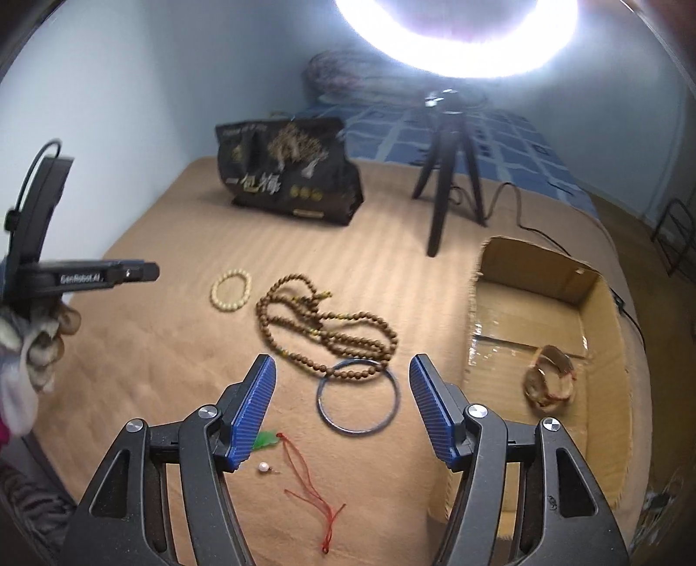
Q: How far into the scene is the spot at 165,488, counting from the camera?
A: approx. 5.2 centimeters
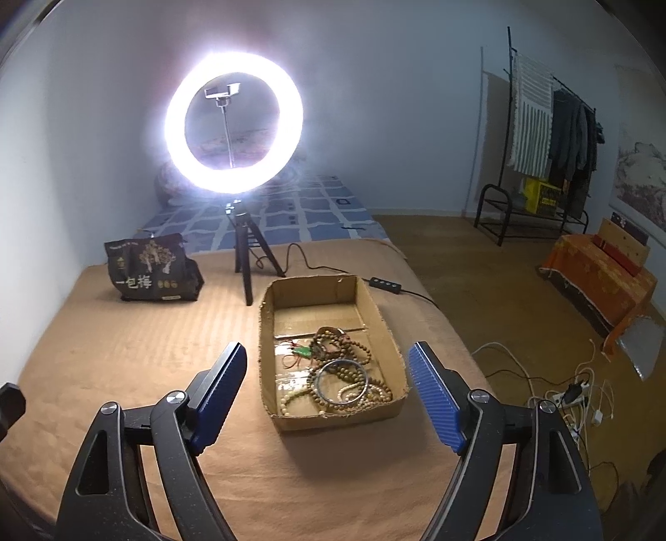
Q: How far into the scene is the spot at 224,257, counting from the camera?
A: approx. 64.4 centimeters
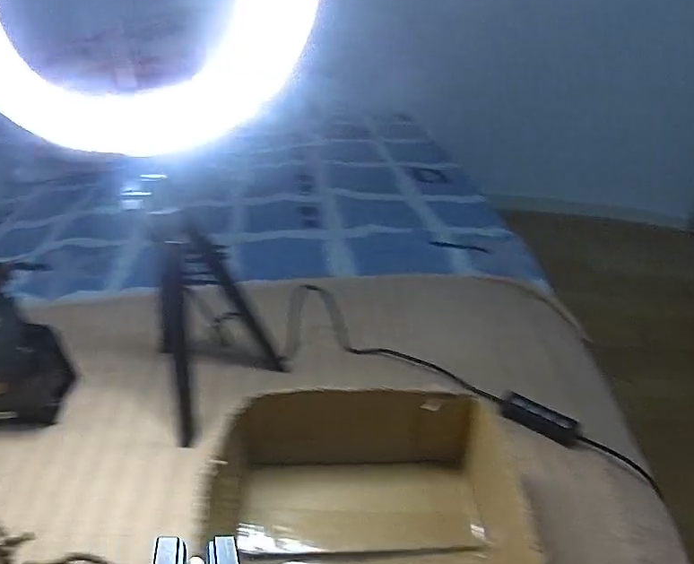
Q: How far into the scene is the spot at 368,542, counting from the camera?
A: approx. 31.2 centimeters
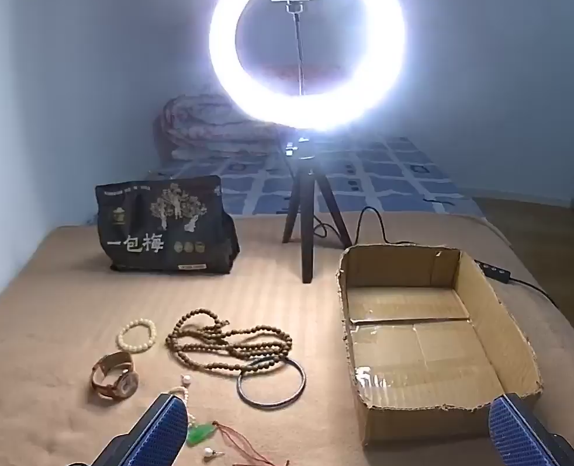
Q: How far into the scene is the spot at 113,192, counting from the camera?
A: approx. 53.9 centimeters
